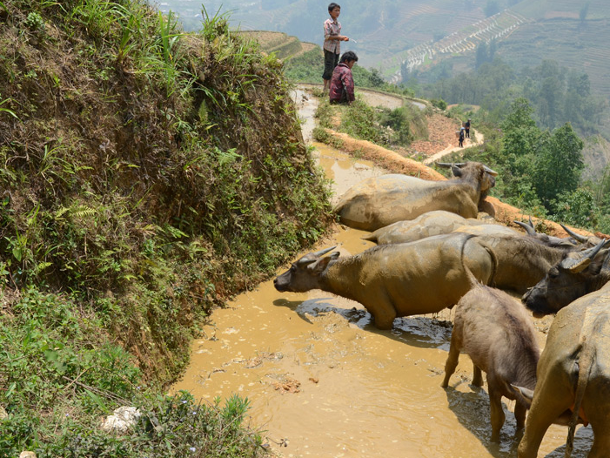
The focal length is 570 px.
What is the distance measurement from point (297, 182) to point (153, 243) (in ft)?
10.8

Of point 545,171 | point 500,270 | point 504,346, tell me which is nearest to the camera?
point 504,346

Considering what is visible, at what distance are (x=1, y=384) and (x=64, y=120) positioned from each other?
317cm

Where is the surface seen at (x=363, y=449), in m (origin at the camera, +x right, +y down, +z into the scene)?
(0.51, 1.94, 5.01)

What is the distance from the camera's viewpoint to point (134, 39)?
7095 mm

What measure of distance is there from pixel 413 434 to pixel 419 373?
113cm

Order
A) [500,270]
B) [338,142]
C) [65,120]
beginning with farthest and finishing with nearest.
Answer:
1. [338,142]
2. [500,270]
3. [65,120]

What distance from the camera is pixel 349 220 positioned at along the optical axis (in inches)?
407

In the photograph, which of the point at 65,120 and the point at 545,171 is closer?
the point at 65,120

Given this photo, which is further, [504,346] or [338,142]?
[338,142]

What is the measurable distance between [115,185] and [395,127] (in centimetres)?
1842

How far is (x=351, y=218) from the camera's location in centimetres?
1029

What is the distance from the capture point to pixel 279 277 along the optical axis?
316 inches

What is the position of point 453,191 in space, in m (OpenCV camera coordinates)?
(2.65, -0.67, 10.18)

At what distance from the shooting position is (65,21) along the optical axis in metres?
6.39

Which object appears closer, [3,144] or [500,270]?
[3,144]

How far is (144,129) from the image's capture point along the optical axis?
696cm

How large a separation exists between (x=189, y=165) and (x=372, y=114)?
10030 mm

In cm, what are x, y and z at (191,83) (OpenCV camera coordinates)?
(-149, -191, 761)

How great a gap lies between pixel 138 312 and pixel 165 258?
1.16 m

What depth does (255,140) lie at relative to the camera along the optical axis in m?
8.62

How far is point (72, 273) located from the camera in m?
5.66

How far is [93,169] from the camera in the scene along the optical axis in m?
6.30
